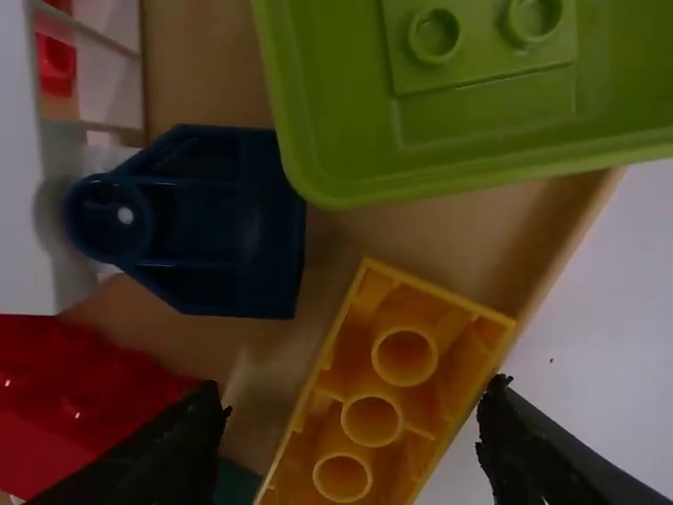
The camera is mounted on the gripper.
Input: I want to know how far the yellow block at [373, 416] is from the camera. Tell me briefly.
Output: I'd estimate 8.8 centimetres.
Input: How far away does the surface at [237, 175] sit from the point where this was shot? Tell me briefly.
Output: About 7.2 centimetres from the camera.
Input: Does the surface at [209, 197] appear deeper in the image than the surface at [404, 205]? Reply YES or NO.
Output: NO
